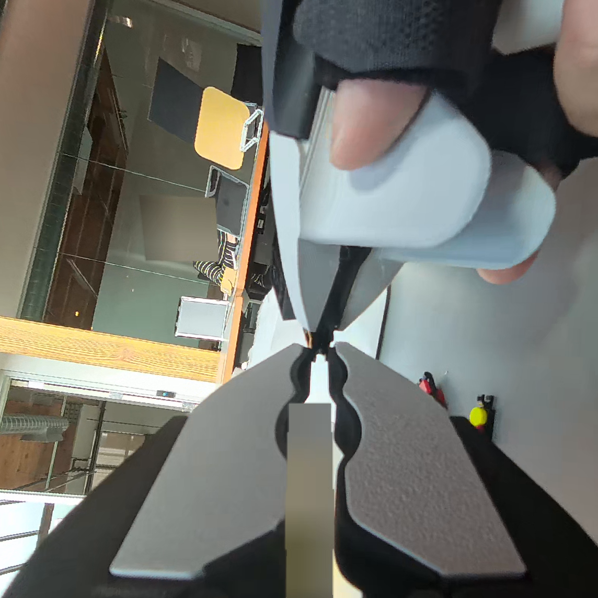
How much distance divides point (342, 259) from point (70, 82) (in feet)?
16.834

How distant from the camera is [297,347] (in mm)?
121

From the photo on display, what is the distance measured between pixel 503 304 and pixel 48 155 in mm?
4760

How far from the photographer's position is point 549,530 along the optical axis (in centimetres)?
6.1

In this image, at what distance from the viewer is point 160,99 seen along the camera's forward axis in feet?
6.892

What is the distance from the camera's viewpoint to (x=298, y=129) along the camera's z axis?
10.9 centimetres

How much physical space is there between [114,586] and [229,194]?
2.461 m

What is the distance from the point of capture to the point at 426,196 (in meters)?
0.093

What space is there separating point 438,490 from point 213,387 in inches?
152.82

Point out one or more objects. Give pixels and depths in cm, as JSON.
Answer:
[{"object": "black fingerless glove", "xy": [404, 10], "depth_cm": 8.2}]

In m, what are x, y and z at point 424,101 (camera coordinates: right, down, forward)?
(0.026, -0.038, 0.093)

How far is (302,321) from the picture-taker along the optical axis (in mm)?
136

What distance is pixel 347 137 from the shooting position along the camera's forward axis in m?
0.096

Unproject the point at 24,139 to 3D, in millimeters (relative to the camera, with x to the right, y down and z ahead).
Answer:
(-2386, -1316, 4160)

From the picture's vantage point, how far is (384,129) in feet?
0.306
